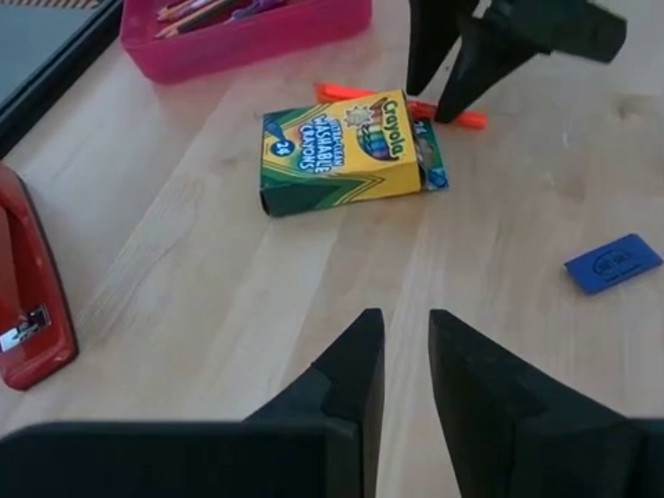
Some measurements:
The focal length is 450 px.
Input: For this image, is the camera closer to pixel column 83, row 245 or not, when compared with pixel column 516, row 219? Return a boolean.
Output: False
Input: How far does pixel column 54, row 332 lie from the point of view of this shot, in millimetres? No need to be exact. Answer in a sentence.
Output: That's 264 millimetres.
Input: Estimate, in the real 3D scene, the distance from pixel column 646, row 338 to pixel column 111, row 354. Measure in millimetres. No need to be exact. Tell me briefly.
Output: approx 285 millimetres
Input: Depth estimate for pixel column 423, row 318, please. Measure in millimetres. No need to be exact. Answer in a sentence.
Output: Pixel column 423, row 318 sits about 236 millimetres away.
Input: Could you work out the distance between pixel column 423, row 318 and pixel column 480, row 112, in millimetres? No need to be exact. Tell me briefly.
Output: Somewhere around 164 millimetres.
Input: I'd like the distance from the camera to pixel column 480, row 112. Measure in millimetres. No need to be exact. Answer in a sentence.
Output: It's roughly 311 millimetres from the lens.
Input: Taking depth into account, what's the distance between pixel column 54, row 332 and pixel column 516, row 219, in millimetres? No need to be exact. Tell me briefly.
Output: ~274 millimetres
